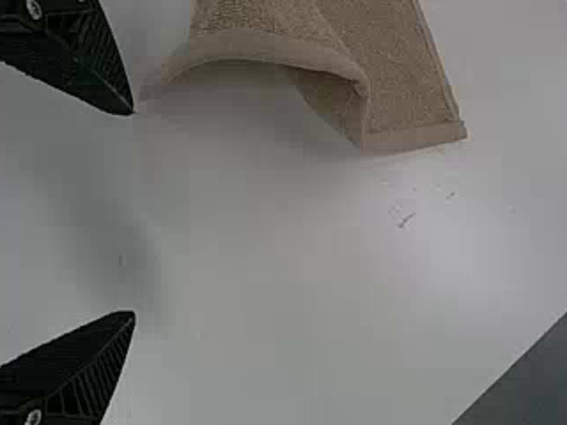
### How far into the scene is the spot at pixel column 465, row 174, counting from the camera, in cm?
~31.4 centimetres

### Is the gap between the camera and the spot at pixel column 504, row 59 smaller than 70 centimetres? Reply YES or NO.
YES

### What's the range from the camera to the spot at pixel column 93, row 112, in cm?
~23.8 centimetres

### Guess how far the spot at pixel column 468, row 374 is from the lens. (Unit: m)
~0.282 metres

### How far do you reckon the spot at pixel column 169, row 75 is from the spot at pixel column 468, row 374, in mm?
~296 millimetres

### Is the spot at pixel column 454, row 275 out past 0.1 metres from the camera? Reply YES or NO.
YES

